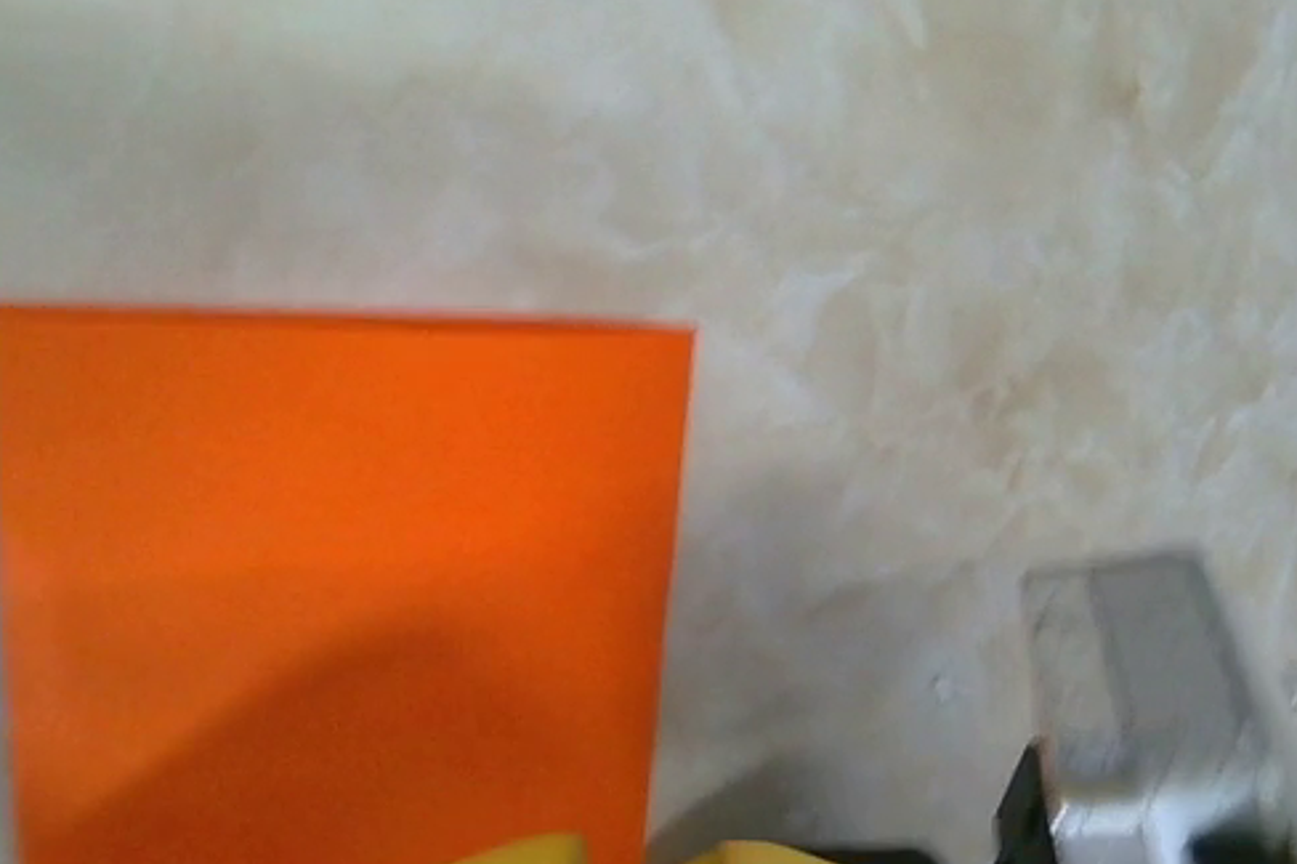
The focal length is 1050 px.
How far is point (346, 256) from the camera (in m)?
0.145
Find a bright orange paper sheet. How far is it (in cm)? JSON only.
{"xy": [333, 567], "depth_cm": 14.4}
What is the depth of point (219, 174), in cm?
13.4
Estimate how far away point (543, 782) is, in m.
0.172
